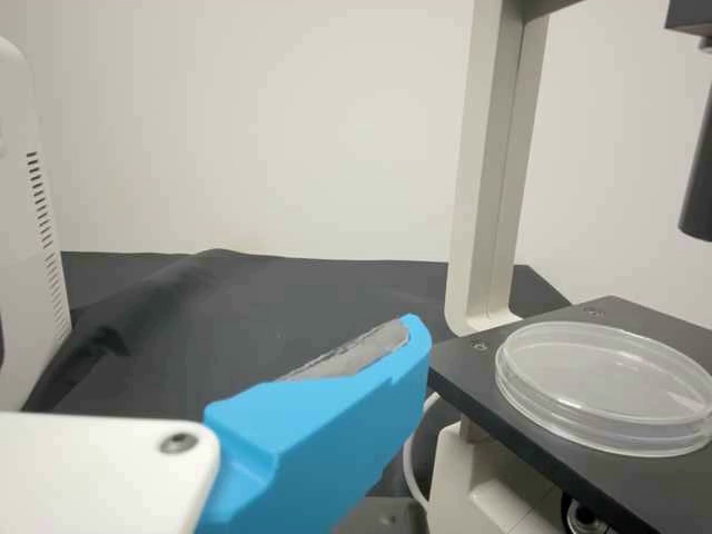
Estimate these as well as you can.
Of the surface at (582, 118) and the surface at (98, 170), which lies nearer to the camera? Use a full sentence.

Comparing the surface at (582, 118) and the surface at (98, 170), the smaller distance from the camera belongs to the surface at (582, 118).

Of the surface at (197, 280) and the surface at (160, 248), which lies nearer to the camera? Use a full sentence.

Comparing the surface at (197, 280) and the surface at (160, 248), the smaller distance from the camera belongs to the surface at (197, 280).

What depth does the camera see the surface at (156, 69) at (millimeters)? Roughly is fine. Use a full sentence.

Measured from the camera, the surface at (156, 69) is 783 mm away.

